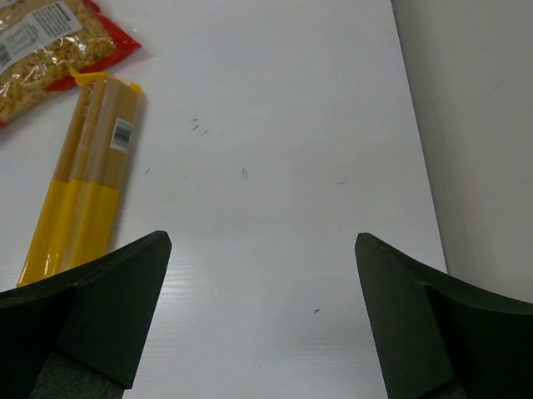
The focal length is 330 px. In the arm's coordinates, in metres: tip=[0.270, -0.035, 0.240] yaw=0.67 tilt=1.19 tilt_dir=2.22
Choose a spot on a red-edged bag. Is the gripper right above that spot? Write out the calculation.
Red-edged bag: pixel (48, 36)
Where the gripper would land: (260, 278)
Offset right in the picture ~ -0.253 m
Offset up in the picture ~ 0.270 m
Picture right, in the arm's axes = (cos(yaw), sin(yaw)) = (cos(0.67), sin(0.67)) = (0.784, 0.621)
Picture up, in the arm's axes = (-sin(yaw), cos(yaw)) = (-0.621, 0.784)
Move = offset right * picture right + offset up * picture up = -0.253 * (0.784, 0.621) + 0.270 * (-0.621, 0.784) = (-0.366, 0.055) m
New position = tip + move = (0.270, -0.035) + (-0.366, 0.055) = (-0.096, 0.020) m
Length of the move = sqrt((-0.366)**2 + 0.055**2) = 0.370 m
Lined up (within 0.02 m)? 0.370 >= 0.02, so no
